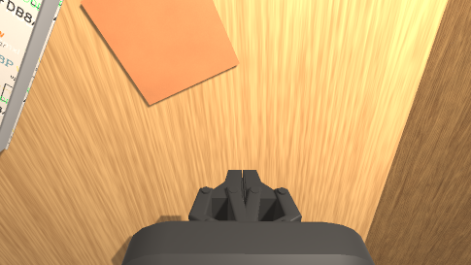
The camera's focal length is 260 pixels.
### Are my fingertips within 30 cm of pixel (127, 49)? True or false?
true

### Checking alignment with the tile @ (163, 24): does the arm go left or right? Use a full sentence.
With respect to the fingers, the tile @ (163, 24) is located on the left.

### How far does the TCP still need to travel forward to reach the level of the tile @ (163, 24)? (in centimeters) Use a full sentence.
The fingertips would come level with the tile @ (163, 24) after a forward move of 9.6 cm.

